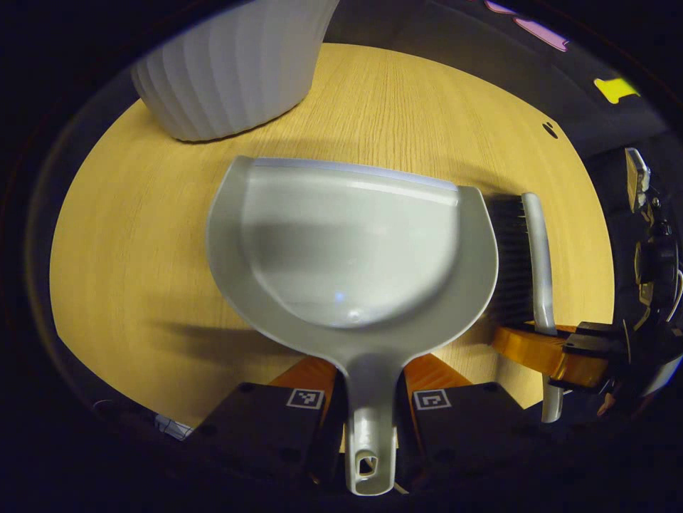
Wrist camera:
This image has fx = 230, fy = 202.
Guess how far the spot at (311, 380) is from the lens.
~90 millimetres

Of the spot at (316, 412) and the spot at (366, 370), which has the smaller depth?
The spot at (316, 412)

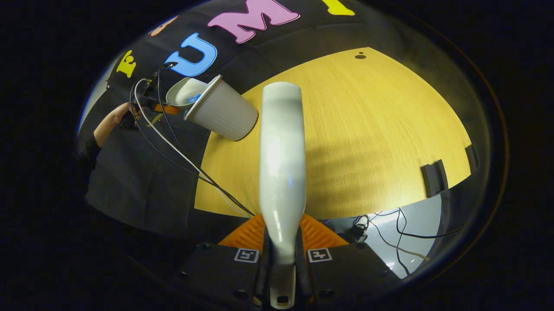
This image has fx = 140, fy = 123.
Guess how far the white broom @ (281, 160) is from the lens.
~100 millimetres

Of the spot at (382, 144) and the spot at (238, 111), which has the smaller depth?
The spot at (382, 144)

